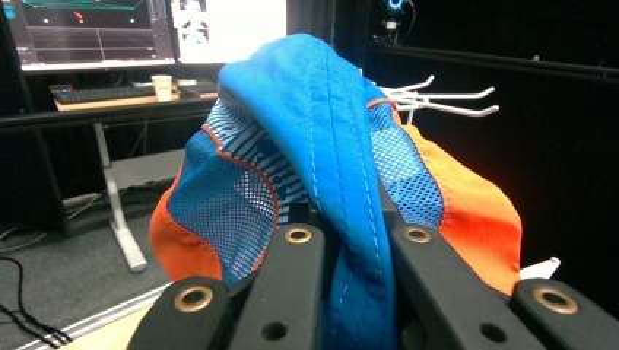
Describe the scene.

A dark gripper is in the foreground with a piece of blue and orange fabric with mesh panels between its jaws. Behind it are white prongs and a desk with bright screens, a keyboard and a cup. Cables lie on the grey floor at the left.

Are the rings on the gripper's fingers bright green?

No, the rings are brass-coloured.

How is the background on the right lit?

Very dark, almost black.

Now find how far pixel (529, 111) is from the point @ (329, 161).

50.4 inches

